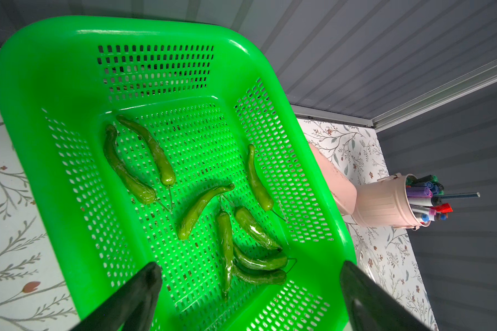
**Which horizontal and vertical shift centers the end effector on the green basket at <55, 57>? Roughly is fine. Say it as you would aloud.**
left: one hundred sixty millimetres, up: ninety-four millimetres

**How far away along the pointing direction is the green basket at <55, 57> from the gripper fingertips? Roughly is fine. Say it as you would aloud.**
one hundred thirteen millimetres

